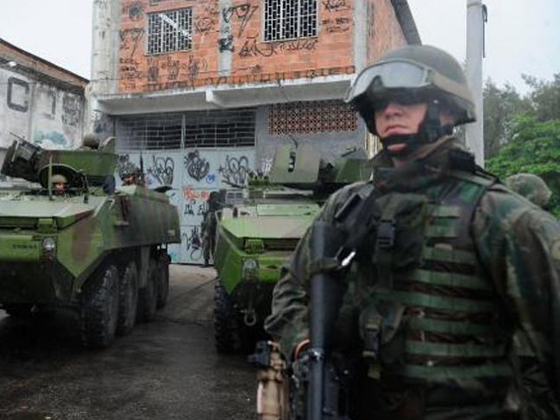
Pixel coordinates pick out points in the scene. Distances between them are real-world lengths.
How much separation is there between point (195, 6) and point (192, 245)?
16.1 feet

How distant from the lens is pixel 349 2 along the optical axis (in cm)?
1250

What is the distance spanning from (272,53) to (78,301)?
798 cm

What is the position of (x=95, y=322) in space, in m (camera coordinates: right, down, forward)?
(-1.71, 1.05, 6.35)

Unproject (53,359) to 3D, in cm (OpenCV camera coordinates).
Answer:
(-207, 136, 626)

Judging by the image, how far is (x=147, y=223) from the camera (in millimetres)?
8075

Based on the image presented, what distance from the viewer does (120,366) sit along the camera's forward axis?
599cm

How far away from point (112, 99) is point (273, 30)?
12.2ft

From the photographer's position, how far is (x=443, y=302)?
5.48ft

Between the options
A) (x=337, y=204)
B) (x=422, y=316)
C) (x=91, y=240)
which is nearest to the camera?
(x=422, y=316)

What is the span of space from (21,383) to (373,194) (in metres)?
4.37

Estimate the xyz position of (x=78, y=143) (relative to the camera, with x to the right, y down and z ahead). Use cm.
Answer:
(-512, -168, 1734)

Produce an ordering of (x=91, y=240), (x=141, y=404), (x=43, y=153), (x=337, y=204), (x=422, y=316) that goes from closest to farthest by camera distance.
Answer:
(x=422, y=316), (x=337, y=204), (x=141, y=404), (x=91, y=240), (x=43, y=153)

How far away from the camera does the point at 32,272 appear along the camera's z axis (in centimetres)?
571

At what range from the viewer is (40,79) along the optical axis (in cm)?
1582

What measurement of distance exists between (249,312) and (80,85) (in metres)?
13.1

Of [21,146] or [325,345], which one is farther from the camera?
[21,146]

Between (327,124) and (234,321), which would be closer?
(234,321)

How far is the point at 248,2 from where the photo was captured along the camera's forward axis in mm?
13353

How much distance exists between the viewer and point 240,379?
5.68 m

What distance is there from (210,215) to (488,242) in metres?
7.04

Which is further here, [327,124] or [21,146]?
[327,124]

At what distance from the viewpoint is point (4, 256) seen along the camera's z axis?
5594 millimetres
